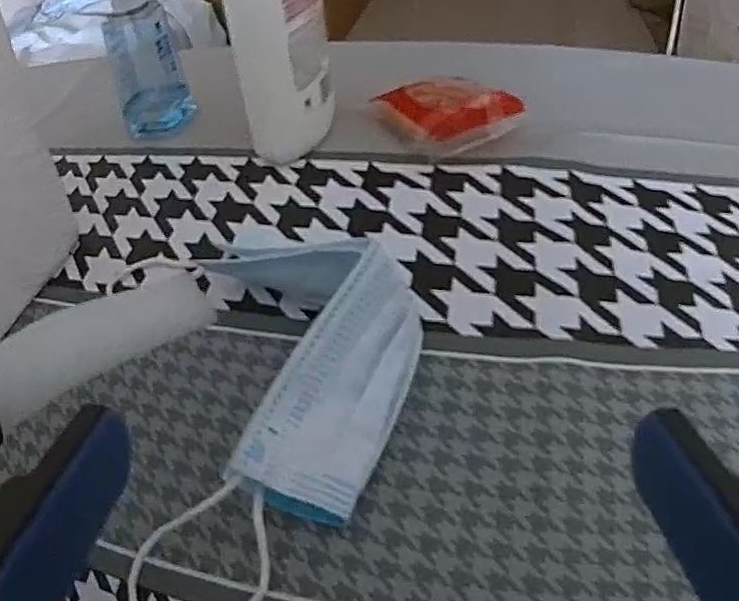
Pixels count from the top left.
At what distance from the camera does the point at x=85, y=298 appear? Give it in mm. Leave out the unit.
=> 276
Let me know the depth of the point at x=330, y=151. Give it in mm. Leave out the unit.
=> 344
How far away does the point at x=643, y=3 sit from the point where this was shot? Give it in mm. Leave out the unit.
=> 2307
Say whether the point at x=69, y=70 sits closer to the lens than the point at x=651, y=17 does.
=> yes
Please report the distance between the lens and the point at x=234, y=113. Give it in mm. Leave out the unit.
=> 388
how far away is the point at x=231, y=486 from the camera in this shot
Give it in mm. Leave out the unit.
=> 186
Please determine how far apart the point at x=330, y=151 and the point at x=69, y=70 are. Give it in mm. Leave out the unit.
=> 319
